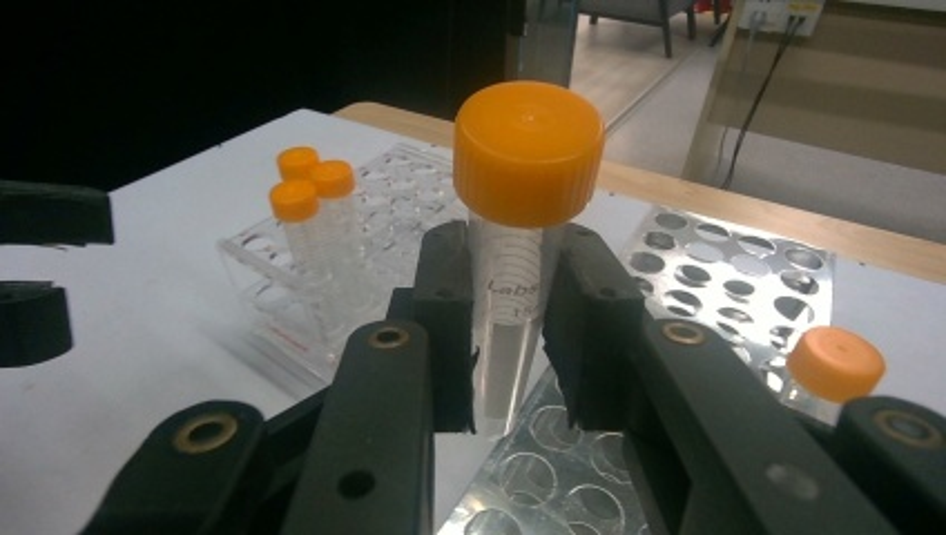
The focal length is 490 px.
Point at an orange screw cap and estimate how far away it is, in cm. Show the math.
Position in the image: (293, 199)
Endpoints: (271, 201), (317, 201)
Size in pixels = 317 - 271 = 46 px
Physical size ~ 2.0 cm
Distance = focal length * physical size / size in pixels = 490 * 2.0 / 46 = 21.3 cm
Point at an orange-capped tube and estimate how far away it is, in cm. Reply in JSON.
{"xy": [529, 128], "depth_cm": 6.0}
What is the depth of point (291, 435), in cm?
6.5
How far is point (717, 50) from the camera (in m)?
3.307
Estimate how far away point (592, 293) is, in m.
0.075
